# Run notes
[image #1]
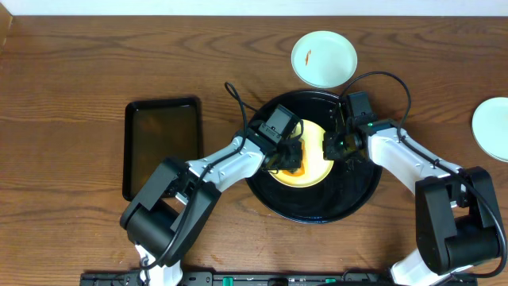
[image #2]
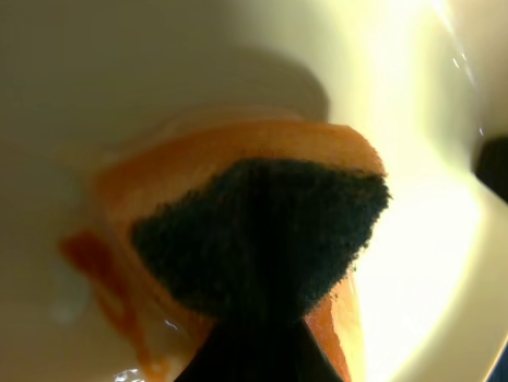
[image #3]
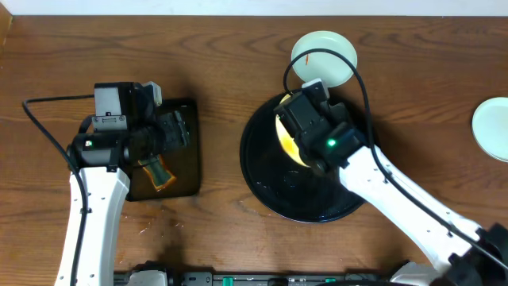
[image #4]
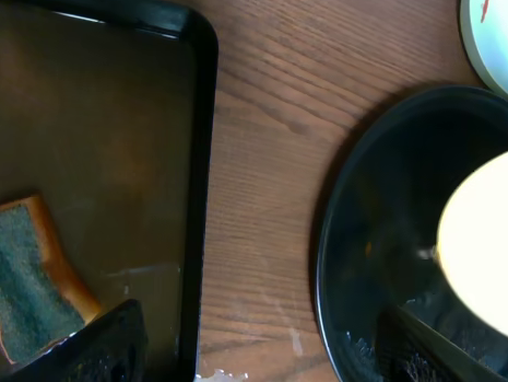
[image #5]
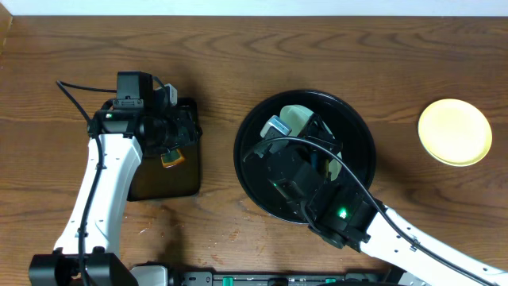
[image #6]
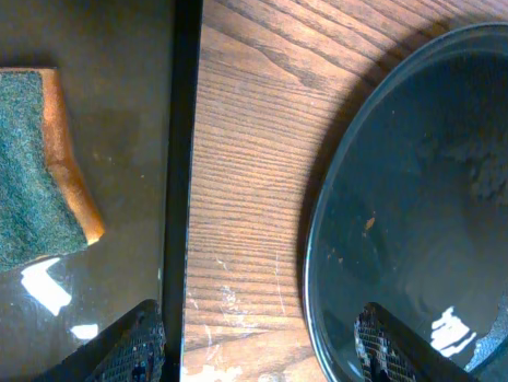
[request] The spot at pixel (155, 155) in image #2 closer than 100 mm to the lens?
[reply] yes
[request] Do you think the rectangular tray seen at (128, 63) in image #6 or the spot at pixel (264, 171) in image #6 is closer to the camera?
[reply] the rectangular tray seen at (128, 63) in image #6
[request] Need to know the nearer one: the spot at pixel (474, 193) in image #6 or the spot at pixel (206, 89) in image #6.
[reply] the spot at pixel (206, 89) in image #6
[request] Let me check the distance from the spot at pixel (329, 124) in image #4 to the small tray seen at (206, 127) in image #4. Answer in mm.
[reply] approx. 126 mm
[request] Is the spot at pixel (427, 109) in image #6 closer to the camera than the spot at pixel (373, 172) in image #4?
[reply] yes
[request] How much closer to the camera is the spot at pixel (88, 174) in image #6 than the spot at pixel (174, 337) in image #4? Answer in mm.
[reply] 71 mm
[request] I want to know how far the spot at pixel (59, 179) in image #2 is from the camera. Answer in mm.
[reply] approx. 78 mm
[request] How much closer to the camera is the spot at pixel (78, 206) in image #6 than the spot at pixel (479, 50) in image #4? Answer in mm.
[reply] 198 mm
